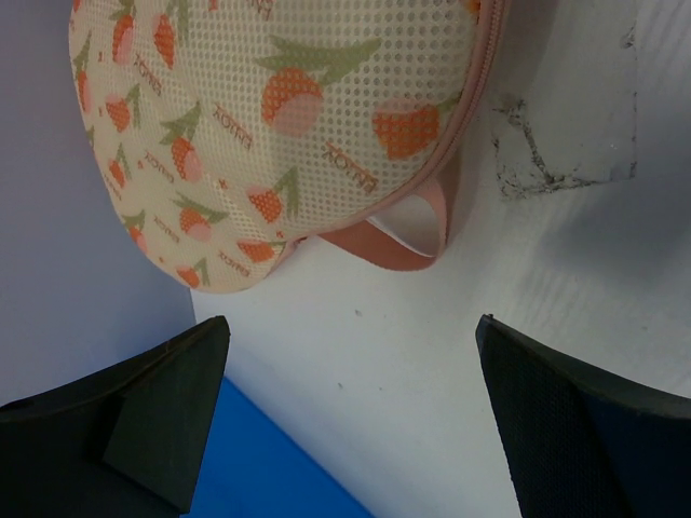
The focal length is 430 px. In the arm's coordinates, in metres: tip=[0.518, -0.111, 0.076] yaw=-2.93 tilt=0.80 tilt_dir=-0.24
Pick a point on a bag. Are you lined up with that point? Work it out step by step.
Bag: at (255, 126)
Spot straight below the gripper: (432, 260)
Gap right in the picture ~ -0.057 m
Gap up in the picture ~ 0.054 m
Picture right, in the arm's axes = (cos(yaw), sin(yaw)) = (cos(-2.93), sin(-2.93)) = (-0.978, -0.210)
Picture up, in the arm's axes = (-sin(yaw), cos(yaw)) = (0.210, -0.978)
Move = gap right * picture right + gap up * picture up = -0.057 * (-0.978, -0.210) + 0.054 * (0.210, -0.978) = (0.067, -0.041) m
New position = tip + move = (0.518, -0.111) + (0.067, -0.041) = (0.585, -0.152) m
Length of the move = sqrt(0.067**2 + (-0.041)**2) = 0.079 m
Lined up (within 0.02 m)? 0.079 >= 0.02, so no
